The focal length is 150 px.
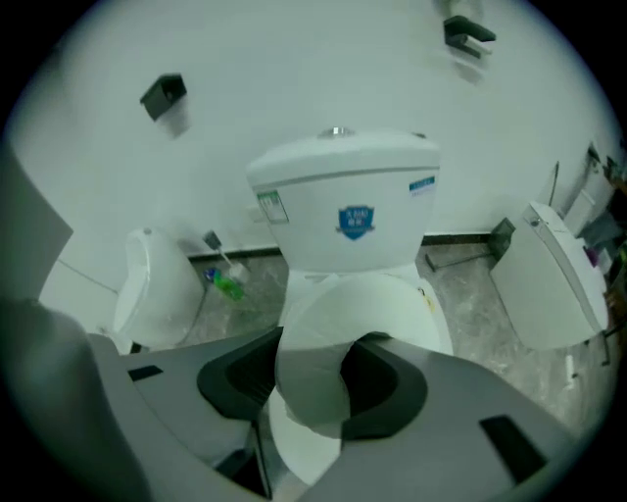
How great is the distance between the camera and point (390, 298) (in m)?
0.073

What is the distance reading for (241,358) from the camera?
51 mm

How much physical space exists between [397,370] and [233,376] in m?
0.065

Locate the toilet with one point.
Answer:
(343, 197)

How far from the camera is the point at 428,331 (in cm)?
7.2

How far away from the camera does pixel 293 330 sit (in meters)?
0.067

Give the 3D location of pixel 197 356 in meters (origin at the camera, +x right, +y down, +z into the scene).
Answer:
(-0.049, 0.044, 0.045)

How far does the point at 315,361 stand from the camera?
0.218 ft

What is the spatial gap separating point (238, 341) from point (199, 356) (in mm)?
21

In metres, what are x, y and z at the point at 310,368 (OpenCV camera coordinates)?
(-0.002, 0.061, 0.066)

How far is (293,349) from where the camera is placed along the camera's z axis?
0.218 feet

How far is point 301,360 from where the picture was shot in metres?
0.066

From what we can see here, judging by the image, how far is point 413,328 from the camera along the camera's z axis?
0.234 ft
